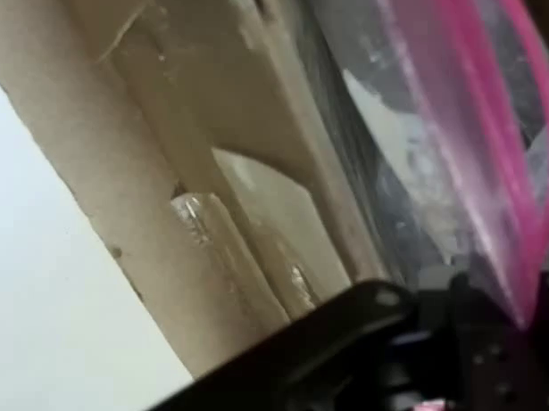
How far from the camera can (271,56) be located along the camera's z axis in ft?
0.406

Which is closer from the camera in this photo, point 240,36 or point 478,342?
point 478,342

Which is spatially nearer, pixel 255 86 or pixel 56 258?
pixel 255 86

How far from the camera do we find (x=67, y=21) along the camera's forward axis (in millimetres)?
193

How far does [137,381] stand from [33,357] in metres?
0.067

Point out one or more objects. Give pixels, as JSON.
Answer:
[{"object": "clear plastic bag", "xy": [440, 40]}]

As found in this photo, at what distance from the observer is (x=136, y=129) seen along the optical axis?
0.212m

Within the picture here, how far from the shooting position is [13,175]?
38.3 cm

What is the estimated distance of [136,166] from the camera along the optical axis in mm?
216

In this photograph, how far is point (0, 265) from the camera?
1.356 ft

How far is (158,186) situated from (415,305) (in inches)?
4.76

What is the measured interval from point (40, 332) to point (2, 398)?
6.4cm

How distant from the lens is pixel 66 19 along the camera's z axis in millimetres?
193

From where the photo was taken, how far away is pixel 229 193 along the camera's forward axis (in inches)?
7.34

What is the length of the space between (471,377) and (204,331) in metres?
0.165

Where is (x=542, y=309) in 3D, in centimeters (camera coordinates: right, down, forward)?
(5.0, 1.9, 11.7)

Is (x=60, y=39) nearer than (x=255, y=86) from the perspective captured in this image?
No

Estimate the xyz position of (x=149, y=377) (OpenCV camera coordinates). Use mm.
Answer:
(-82, 115, 455)
